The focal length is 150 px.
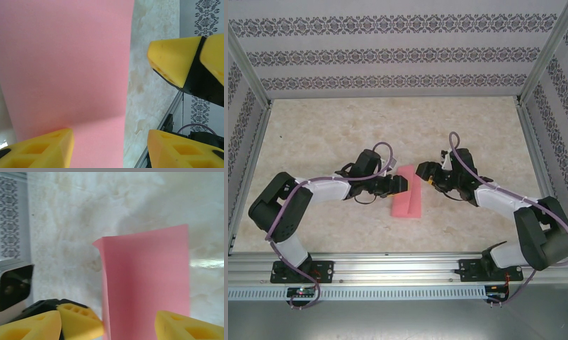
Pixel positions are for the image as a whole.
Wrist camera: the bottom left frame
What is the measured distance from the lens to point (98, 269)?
0.827 ft

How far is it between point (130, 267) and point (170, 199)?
0.086 meters

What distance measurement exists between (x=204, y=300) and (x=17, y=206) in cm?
77.3

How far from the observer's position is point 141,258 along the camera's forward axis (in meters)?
0.183

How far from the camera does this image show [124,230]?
0.204 m

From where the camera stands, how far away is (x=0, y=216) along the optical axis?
2.068ft

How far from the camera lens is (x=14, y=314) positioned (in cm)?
15.9

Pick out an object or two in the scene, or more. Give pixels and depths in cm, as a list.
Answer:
- sheet (146, 281): 17.8 cm

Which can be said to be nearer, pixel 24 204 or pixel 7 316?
pixel 7 316

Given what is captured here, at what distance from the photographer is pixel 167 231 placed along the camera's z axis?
157mm

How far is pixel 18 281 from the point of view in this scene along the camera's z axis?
13.8 cm

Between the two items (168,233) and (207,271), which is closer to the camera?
(207,271)

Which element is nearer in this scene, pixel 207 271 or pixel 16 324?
pixel 16 324

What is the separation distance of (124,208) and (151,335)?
6.20 inches

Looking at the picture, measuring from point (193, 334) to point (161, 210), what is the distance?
0.409 ft

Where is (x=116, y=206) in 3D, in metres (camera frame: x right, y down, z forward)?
(0.006, -0.068, 0.216)

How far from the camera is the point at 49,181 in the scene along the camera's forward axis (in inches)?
16.95

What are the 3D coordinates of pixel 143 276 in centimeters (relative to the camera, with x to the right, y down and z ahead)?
(3.7, 2.4, 18.1)
